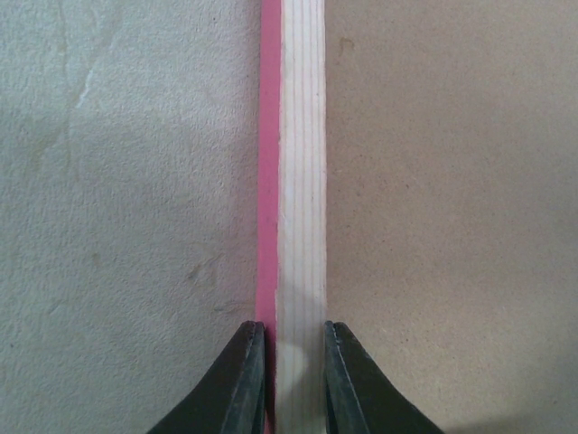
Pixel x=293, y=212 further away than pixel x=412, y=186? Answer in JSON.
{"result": false}

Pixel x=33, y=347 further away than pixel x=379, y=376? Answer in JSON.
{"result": true}

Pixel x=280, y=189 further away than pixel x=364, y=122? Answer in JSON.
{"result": false}

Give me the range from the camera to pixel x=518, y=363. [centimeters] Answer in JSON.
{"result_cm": 12.9}

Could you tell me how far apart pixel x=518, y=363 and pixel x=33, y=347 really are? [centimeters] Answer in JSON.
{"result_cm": 15.4}

